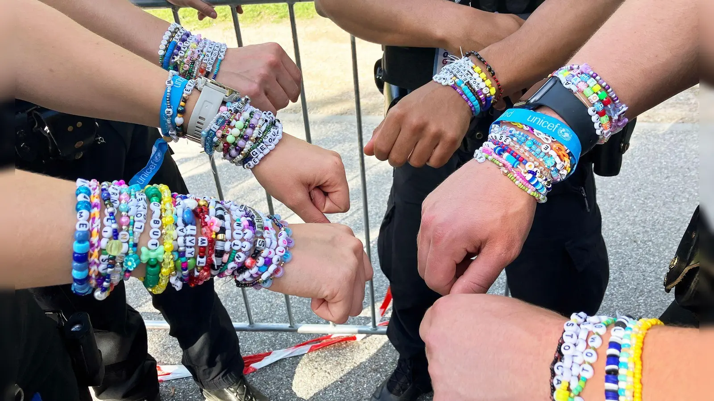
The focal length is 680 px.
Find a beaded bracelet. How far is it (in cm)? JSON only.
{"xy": [80, 240], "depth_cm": 42.7}
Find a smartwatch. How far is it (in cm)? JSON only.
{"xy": [563, 108], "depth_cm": 47.0}
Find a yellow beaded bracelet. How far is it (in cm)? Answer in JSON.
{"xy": [167, 238], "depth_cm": 45.2}
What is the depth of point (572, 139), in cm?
46.6
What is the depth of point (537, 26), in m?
0.58
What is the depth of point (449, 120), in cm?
56.5
